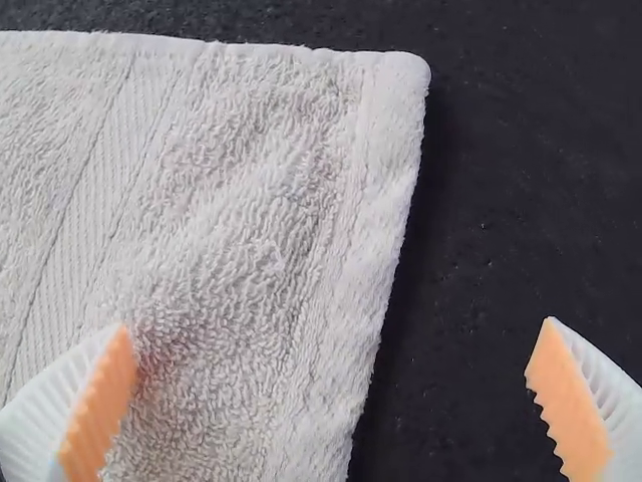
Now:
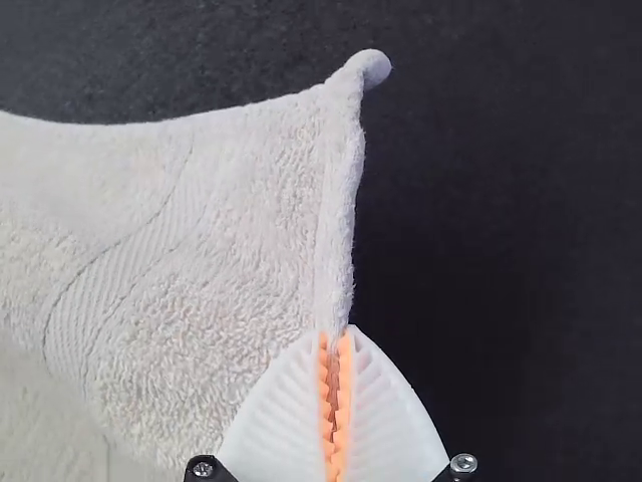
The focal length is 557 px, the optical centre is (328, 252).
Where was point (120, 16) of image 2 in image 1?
out of view
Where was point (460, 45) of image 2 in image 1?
[397, 14]
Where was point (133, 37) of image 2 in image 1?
out of view
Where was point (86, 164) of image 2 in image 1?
out of view
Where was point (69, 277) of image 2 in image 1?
out of view
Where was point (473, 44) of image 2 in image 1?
[416, 13]
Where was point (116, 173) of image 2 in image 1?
out of view
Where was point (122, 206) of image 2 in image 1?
out of view
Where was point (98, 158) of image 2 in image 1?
out of view
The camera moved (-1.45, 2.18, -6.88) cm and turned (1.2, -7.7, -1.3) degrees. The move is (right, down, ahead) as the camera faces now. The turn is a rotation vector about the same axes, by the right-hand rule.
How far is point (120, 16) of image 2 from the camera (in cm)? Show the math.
Match in image 1: out of view, so can't triangulate
Depth ≈ 26.1 cm
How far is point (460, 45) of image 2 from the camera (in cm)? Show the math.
Match in image 1: (397, 14)
Lens distortion: too large to triangulate
Depth ≈ 21.5 cm
